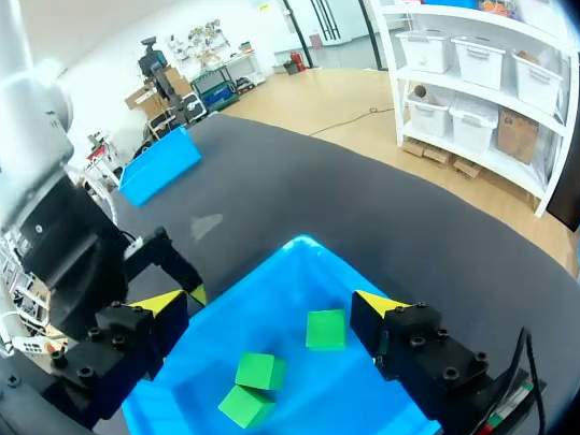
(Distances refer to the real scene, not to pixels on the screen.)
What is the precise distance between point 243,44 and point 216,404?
4814mm

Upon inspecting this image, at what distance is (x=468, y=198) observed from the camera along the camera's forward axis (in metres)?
0.953

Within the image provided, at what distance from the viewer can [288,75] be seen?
3594 millimetres

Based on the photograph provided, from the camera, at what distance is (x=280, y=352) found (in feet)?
0.591

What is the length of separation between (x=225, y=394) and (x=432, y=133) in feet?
4.973

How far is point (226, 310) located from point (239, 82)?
4.363 m

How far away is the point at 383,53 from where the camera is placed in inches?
93.67

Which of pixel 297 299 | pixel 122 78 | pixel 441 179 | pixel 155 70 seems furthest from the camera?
pixel 122 78

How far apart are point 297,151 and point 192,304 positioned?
30.5 cm

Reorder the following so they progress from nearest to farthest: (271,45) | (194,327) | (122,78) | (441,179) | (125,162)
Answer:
(194,327) → (441,179) → (122,78) → (125,162) → (271,45)

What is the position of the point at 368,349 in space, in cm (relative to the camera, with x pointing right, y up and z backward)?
(3.6, -6.0, -8.6)

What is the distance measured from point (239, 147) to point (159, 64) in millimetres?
2194

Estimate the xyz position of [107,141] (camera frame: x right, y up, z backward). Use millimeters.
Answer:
(-3048, 1289, -2743)

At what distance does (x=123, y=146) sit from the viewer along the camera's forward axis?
301.7 centimetres

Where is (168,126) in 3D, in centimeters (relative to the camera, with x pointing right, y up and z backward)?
(-183.9, 140.3, -291.6)

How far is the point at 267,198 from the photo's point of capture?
0.341 meters

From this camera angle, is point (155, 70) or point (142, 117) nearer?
point (155, 70)

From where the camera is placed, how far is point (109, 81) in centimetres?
233.0

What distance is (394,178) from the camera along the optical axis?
280 millimetres

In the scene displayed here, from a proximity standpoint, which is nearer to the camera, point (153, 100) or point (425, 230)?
point (425, 230)

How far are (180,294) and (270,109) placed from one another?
288.3cm

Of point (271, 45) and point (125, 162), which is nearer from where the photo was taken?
point (125, 162)

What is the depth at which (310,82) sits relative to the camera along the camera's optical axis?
114.87 inches
